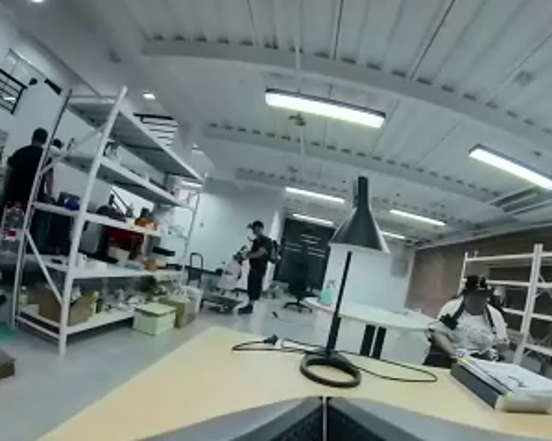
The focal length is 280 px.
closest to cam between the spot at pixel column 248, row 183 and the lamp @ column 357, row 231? lamp @ column 357, row 231
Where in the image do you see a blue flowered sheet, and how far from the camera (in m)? not visible
